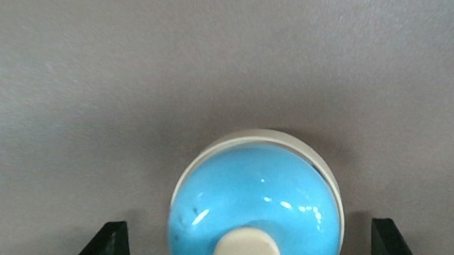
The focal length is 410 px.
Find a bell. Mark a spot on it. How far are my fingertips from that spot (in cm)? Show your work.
Where the fingertips would meet: at (250, 227), depth ≈ 16.4 cm
Bell: at (255, 240), depth ≈ 12.1 cm
Ahead = object depth - fingertip depth = 12.1 - 16.4 = -4.3 cm
Right of the fingertips ≈ 0.4 cm
Down from the fingertips ≈ -1.2 cm
Straight-line distance = √(ahead² + right² + down²) = √((-4.3)² + 0.4² + (-1.2)²) = 4.5 cm
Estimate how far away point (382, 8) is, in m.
0.154
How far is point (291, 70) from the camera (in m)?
0.157
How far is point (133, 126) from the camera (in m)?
0.162
